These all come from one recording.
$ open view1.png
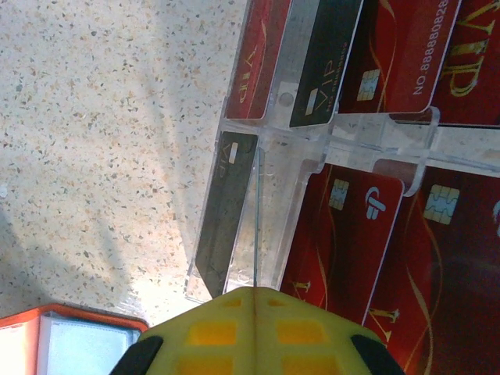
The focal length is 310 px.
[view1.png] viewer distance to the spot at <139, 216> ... 0.200 metres.
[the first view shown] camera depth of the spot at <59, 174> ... 0.203 metres.
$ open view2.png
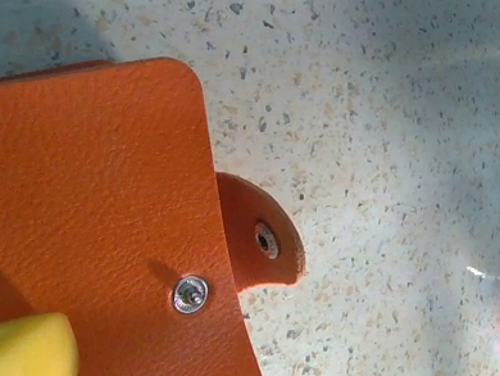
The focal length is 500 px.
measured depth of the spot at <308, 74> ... 0.160 metres.
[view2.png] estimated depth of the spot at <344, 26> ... 0.169 metres.
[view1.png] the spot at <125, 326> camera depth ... 0.206 metres.
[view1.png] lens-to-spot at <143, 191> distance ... 0.198 metres.
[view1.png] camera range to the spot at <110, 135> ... 0.196 metres.
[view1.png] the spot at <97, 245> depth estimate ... 0.205 metres.
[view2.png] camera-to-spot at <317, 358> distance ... 0.171 metres.
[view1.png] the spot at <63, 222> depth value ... 0.206 metres.
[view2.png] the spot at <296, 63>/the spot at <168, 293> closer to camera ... The spot at <168, 293>.
